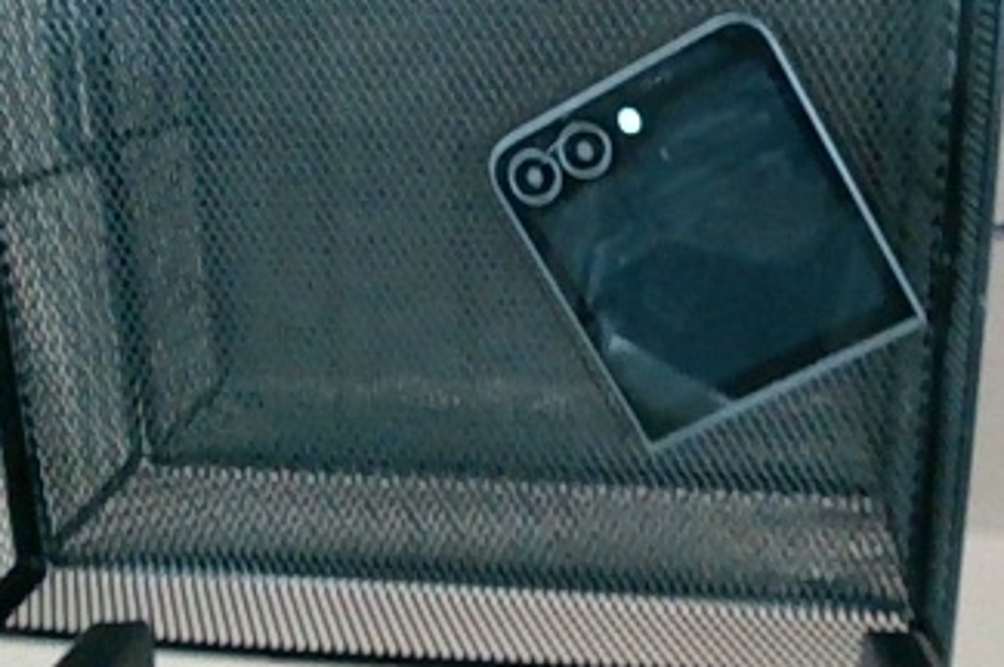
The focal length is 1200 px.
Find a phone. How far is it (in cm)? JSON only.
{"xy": [696, 226], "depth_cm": 27.0}
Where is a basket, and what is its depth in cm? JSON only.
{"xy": [270, 396], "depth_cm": 43.3}
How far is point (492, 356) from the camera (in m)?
0.425
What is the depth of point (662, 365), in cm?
28.0
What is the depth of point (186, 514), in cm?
35.2
